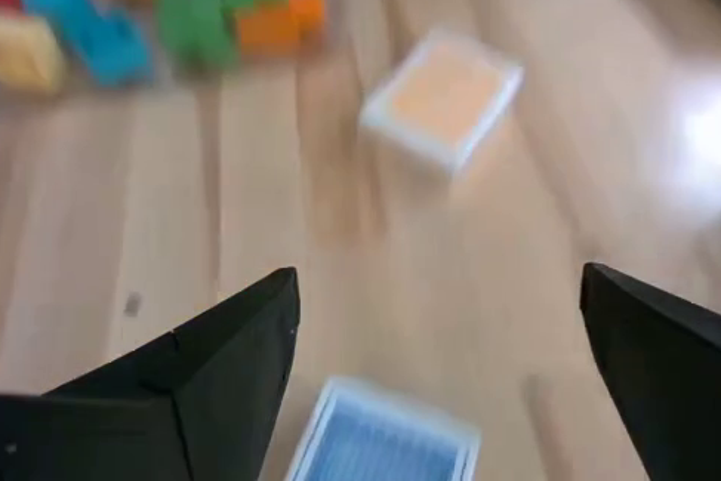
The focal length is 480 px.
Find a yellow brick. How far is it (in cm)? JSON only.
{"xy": [14, 42], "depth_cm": 25.1}
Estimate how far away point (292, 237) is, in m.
0.246
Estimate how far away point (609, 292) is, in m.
0.093
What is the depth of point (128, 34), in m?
0.274
